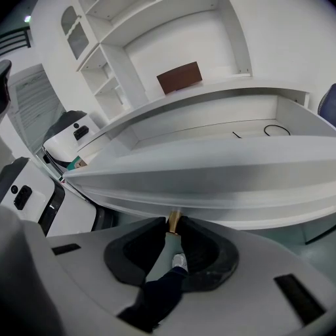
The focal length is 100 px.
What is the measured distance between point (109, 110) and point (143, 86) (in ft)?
1.066

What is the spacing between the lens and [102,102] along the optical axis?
0.608m

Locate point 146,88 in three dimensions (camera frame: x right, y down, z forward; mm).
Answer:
(-175, -623, 655)

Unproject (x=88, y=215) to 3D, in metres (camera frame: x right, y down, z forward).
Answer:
(-0.692, 0.406, 0.681)

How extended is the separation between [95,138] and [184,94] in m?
0.361

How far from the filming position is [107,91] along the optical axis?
620 mm

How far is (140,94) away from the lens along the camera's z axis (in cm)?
61.6

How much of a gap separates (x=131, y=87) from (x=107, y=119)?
30.4 centimetres

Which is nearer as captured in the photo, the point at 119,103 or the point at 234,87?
the point at 234,87

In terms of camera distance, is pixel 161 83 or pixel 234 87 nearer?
pixel 234 87

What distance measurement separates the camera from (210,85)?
5.60 inches

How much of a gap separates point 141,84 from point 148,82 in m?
0.054

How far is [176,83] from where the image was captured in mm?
377

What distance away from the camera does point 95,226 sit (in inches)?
26.12

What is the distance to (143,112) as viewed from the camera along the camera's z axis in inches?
8.68

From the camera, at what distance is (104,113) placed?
633 millimetres
